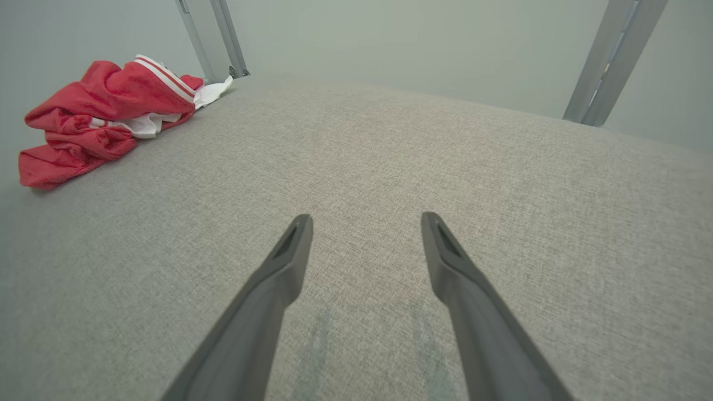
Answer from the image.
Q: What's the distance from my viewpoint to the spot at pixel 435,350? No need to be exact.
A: Its depth is about 12 centimeters.
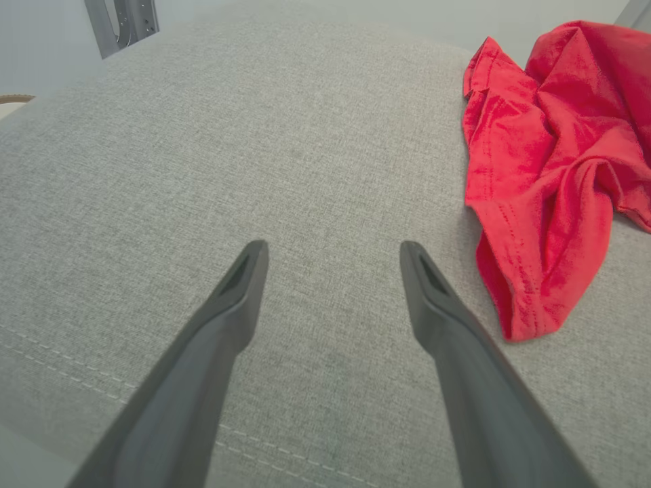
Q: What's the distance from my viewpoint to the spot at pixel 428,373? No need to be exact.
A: Its depth is about 15 centimeters.
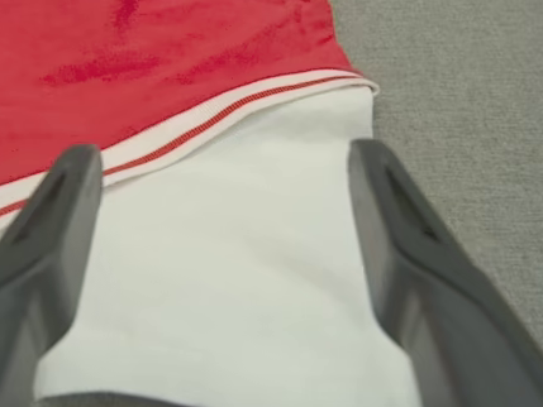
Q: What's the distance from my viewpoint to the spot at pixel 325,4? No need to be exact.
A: Its depth is about 28 centimeters.
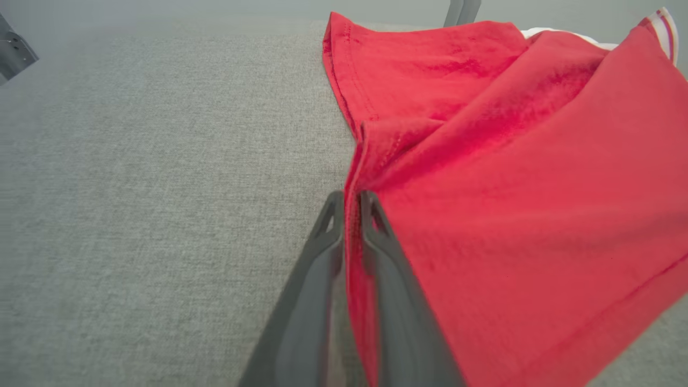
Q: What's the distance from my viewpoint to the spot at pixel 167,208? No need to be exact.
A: Its depth is about 13 centimeters.
